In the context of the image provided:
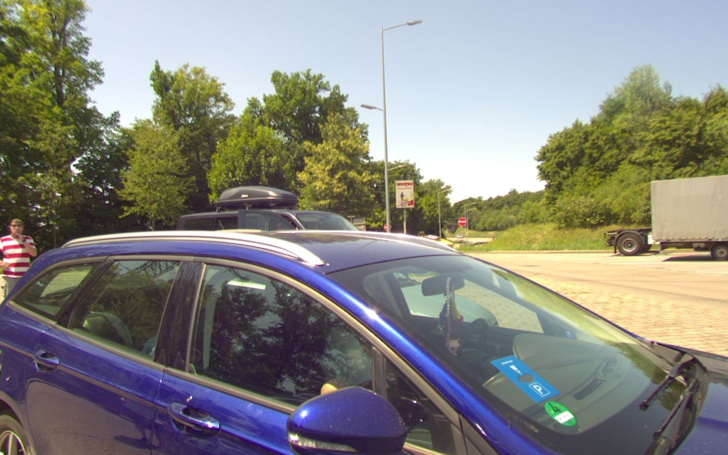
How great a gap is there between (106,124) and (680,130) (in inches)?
1714

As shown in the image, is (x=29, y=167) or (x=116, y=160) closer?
(x=29, y=167)

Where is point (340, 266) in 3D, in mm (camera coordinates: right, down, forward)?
(-122, 184, 2489)

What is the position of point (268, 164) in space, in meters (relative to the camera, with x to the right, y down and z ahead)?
(-6.66, -4.22, 34.76)

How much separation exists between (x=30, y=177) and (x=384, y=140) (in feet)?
59.5

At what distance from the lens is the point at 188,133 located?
42.5m

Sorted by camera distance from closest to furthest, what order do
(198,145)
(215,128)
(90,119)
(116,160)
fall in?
(90,119) → (116,160) → (198,145) → (215,128)

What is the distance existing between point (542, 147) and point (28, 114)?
43692 millimetres

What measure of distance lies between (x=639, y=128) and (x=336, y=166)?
3443cm

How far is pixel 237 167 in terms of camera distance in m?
33.8

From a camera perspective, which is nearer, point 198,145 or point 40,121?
point 40,121

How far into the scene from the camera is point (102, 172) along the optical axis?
35.5m

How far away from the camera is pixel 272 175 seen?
1360 inches

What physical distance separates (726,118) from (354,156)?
32.3 meters

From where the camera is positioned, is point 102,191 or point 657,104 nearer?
point 102,191

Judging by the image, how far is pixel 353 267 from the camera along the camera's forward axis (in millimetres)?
2505

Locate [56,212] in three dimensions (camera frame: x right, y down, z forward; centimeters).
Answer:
(-1794, -85, 2801)

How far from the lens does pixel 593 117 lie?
52.1 meters

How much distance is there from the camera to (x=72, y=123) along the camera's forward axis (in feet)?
109

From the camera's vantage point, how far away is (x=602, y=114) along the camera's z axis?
51.8 meters

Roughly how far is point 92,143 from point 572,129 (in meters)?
42.9

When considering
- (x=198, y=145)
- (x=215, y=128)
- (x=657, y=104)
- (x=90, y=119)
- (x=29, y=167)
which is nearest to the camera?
(x=29, y=167)

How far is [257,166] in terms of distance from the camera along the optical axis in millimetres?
38659
